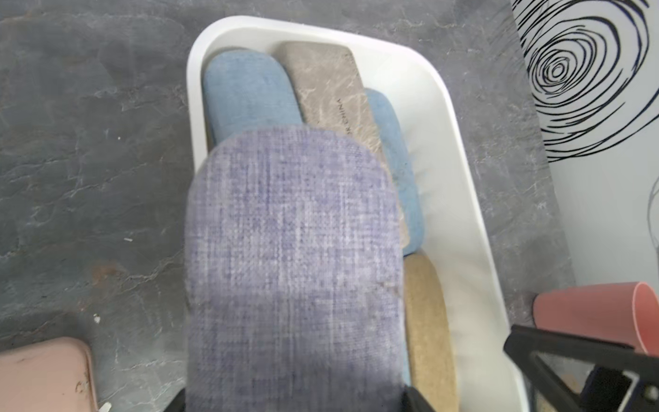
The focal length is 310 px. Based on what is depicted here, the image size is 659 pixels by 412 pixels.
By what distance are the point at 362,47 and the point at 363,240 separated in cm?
23.0

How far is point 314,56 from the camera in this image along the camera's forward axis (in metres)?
0.242

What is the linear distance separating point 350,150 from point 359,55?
0.714ft

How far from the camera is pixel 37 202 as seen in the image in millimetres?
189

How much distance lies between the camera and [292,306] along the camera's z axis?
3.06 inches

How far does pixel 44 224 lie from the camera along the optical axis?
0.189 meters

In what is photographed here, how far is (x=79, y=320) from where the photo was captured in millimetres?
188

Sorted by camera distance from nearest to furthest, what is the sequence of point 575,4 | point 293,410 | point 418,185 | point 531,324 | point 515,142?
point 293,410 → point 418,185 → point 531,324 → point 515,142 → point 575,4

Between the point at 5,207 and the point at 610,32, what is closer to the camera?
the point at 5,207

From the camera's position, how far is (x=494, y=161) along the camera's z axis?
477 mm

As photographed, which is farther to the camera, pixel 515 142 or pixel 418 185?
pixel 515 142

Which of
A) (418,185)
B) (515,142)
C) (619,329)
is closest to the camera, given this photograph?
(418,185)

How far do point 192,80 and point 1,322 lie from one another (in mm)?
179

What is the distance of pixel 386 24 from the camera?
41.3 cm

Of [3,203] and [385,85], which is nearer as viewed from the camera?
[3,203]

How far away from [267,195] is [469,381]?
1.028 ft

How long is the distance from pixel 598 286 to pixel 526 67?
356mm

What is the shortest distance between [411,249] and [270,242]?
0.256m

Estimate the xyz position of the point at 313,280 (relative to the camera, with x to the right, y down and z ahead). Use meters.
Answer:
(-0.004, 0.018, 0.080)

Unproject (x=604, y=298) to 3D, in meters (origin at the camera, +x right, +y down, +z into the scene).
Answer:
(0.315, 0.101, 0.393)

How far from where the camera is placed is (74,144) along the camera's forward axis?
0.207 m

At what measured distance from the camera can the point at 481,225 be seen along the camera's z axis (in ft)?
0.987

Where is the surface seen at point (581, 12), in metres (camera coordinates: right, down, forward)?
(0.414, -0.298, 0.581)
